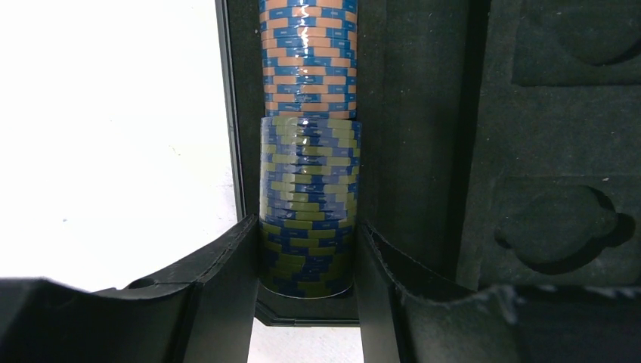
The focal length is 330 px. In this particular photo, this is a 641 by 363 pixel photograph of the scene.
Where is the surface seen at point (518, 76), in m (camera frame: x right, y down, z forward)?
(0.087, -0.048, 0.140)

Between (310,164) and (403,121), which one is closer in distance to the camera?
(310,164)

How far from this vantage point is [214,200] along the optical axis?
0.21 metres

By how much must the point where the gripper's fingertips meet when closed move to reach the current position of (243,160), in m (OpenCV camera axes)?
(-0.030, -0.028, 0.002)

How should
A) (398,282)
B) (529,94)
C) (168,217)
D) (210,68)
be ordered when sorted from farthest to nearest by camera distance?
1. (168,217)
2. (210,68)
3. (529,94)
4. (398,282)

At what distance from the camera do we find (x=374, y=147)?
0.14 meters

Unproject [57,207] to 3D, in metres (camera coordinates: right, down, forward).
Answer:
(-0.179, 0.015, 0.221)

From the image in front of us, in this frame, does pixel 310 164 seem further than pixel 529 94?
No

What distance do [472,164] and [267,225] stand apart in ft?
0.31

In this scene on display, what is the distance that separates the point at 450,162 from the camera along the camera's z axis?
166 millimetres

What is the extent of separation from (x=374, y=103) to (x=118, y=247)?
20.4 centimetres

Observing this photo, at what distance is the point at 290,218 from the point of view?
0.12 m

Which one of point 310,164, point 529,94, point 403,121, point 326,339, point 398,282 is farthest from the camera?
point 326,339

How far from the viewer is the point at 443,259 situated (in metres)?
0.18

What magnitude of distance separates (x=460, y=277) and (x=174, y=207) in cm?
17.9

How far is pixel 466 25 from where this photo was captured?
5.56 inches

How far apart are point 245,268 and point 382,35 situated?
4.04 inches

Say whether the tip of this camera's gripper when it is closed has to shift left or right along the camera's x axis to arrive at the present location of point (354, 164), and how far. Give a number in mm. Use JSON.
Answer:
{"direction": "right", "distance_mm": 18}

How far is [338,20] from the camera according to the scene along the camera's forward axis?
118 millimetres

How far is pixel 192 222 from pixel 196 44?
0.369ft

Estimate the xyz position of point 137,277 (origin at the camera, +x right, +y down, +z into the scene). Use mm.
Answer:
(-132, 67, 236)

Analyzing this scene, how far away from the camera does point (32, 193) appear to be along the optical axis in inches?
8.58

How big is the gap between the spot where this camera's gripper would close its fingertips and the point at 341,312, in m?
0.06

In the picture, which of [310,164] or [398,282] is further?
[310,164]

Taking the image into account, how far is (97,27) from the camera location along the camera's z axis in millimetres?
184

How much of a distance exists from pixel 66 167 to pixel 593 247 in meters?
0.32

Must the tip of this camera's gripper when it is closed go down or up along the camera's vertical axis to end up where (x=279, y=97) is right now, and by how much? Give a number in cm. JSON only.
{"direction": "up", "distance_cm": 5.0}
